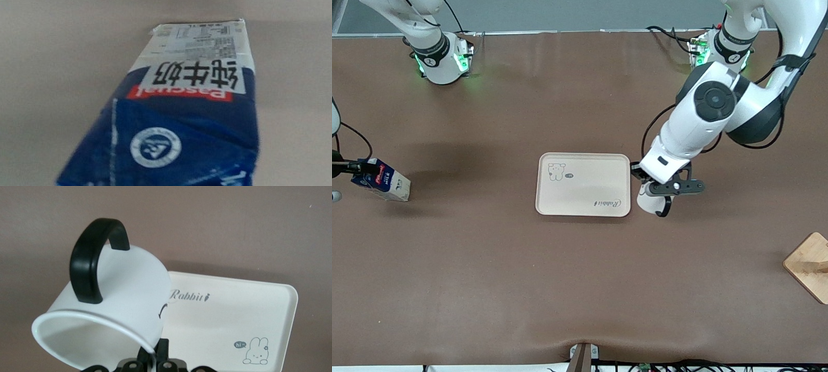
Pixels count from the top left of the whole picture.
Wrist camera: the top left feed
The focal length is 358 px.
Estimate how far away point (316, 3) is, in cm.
28.2
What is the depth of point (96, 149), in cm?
12.7
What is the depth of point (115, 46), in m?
0.306
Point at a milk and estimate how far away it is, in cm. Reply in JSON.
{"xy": [174, 177], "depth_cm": 11.8}
